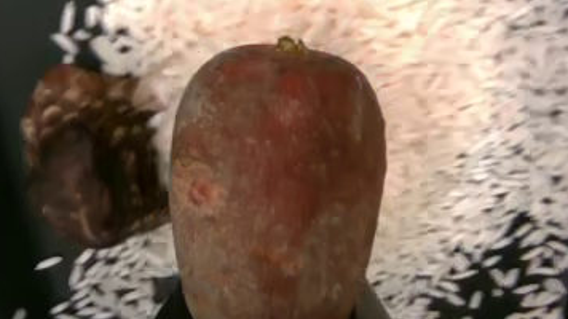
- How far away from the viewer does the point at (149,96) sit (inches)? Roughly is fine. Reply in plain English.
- 5 inches, roughly.
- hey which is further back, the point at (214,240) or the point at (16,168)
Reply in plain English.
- The point at (16,168) is further.
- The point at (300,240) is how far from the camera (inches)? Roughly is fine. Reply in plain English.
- Depth: 3 inches.
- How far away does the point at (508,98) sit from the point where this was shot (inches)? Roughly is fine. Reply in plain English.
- 5 inches from the camera.
